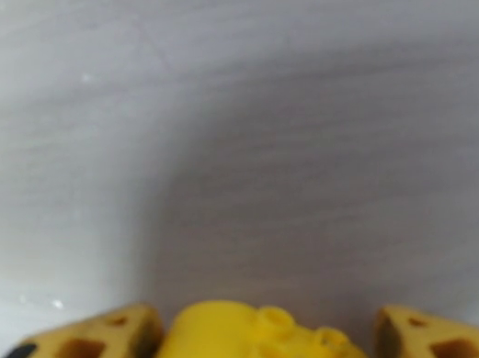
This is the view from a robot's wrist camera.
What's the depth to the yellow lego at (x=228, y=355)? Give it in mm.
Approx. 67 millimetres
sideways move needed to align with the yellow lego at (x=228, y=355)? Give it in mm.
11 millimetres to the left
